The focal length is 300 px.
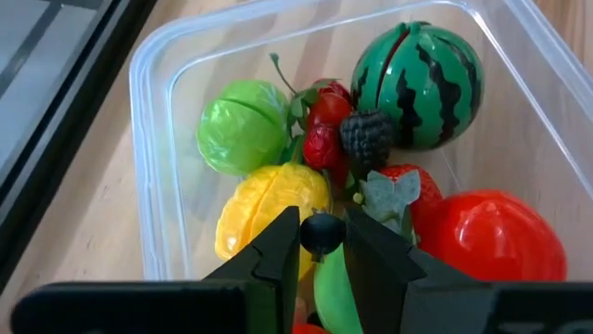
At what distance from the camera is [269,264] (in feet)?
0.208

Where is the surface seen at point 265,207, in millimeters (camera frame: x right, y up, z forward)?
(-14, -15, 124)

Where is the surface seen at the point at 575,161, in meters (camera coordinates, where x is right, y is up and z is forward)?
(0.157, 0.004, 0.168)

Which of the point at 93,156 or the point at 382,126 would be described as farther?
the point at 93,156

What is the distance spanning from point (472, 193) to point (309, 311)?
8.9 centimetres

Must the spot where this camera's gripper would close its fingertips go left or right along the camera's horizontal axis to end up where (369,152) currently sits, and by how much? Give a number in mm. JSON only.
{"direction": "right", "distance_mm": 18}

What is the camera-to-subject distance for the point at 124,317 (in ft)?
0.114

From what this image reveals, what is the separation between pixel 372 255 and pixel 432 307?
0.080ft

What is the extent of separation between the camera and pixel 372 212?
0.382 feet

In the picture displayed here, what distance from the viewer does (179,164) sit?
0.182 meters

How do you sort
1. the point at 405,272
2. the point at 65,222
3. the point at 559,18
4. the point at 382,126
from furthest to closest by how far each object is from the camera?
1. the point at 559,18
2. the point at 65,222
3. the point at 382,126
4. the point at 405,272

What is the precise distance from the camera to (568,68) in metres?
0.190

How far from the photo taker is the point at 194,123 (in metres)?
0.190

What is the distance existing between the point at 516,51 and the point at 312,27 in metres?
0.137

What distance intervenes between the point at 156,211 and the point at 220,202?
0.124ft

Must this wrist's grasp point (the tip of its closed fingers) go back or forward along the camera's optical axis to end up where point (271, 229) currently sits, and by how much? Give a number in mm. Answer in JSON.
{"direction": "back", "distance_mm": 26}

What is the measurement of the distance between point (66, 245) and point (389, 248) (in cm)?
18.5

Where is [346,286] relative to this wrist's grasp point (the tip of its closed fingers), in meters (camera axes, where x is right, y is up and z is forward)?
(0.007, -0.024, 0.001)

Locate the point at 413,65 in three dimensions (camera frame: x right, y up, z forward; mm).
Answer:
(48, 43, 125)

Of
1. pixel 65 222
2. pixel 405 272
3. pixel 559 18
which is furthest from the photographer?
pixel 559 18

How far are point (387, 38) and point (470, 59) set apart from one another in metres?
0.036

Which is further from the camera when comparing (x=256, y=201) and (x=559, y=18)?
(x=559, y=18)

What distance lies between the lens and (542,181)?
16.6cm

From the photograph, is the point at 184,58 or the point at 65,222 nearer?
the point at 65,222

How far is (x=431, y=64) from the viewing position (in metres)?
0.123

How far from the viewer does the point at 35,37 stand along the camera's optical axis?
1.296 meters

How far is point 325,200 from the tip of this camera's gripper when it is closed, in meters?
0.023
